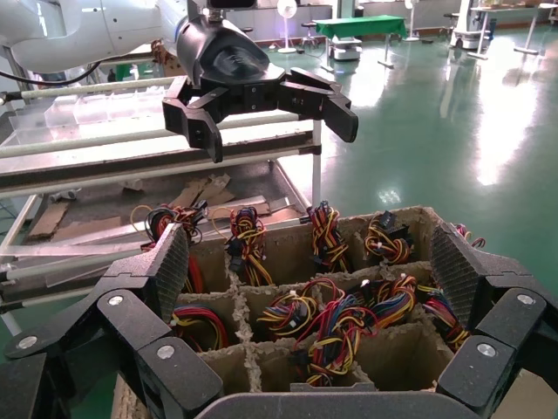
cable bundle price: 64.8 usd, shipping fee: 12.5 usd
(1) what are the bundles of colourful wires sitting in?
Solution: a divided cardboard box
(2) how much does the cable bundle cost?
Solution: 64.8 usd
(3) How far does the point at [80, 178] lie from the point of view of this shot, in meters?
Solution: 1.067 m or so.
(4) Estimate how far from the lens the point at [405, 289] is. Use meters.
Solution: About 0.399 m from the camera.
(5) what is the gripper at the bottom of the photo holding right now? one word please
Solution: nothing
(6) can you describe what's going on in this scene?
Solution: a gripper's two black fingers are open over a divided cardboard box with bundles of red, yellow and black cables in its compartments. another robot arm, white with a black gripper, hangs above a metal-framed table or cart on the left. behind them is a shiny green floor with a green-covered table and some other equipment.
(7) Any idea how far the point at [16, 252] is from the cardboard box at [294, 237], in meters?
Solution: Somewhere around 1.132 m.
(8) please estimate depth for the cardboard box at [294, 237]
Use meters.
Solution: 0.513 m, roughly.
